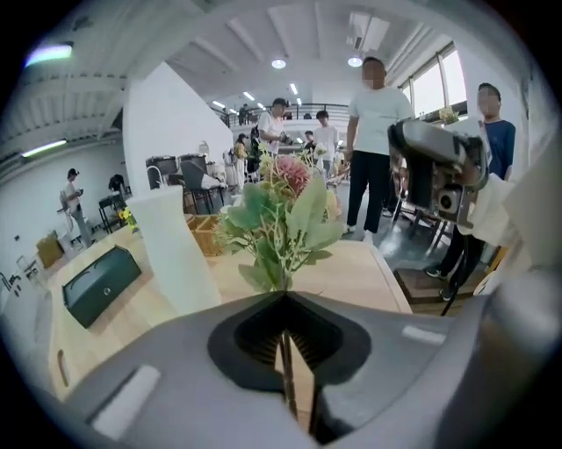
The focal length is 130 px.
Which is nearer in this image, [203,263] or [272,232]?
[272,232]

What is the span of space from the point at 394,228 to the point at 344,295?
1992mm

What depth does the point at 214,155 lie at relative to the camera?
3788 mm

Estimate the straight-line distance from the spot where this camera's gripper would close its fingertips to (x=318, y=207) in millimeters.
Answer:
73

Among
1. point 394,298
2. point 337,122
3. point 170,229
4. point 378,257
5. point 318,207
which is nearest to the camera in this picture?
point 318,207

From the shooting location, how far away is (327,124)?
1.918 meters

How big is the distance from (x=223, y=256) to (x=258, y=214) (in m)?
0.333

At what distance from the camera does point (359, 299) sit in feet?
0.834

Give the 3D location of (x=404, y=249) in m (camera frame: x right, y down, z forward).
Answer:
(1.394, 0.271, 1.181)

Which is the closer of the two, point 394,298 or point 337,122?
point 394,298

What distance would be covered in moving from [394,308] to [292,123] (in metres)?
6.854

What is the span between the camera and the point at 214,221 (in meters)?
0.446

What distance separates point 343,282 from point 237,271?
10.96 inches

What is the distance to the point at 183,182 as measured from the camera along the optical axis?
171.0 centimetres

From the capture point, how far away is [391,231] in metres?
1.513

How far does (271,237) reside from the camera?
0.116m

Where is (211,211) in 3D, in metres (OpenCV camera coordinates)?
(-1.180, -0.235, 2.041)

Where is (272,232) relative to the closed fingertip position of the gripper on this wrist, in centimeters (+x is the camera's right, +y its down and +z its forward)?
(-1.6, -4.7, 0.5)

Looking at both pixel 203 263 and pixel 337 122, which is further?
pixel 337 122

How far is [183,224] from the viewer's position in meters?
0.157

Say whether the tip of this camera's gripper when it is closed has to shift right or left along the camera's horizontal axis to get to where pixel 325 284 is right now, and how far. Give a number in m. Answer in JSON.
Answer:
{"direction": "right", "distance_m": 0.099}

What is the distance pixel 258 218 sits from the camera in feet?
0.381

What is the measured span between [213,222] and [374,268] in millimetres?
547

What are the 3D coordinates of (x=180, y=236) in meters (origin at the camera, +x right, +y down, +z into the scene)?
(-0.134, 0.014, 0.149)

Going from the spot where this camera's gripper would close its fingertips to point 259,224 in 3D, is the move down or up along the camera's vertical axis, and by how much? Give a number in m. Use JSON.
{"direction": "up", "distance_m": 0.054}

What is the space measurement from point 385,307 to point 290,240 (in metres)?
0.299

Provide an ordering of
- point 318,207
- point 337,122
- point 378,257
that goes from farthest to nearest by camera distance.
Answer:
point 337,122
point 378,257
point 318,207
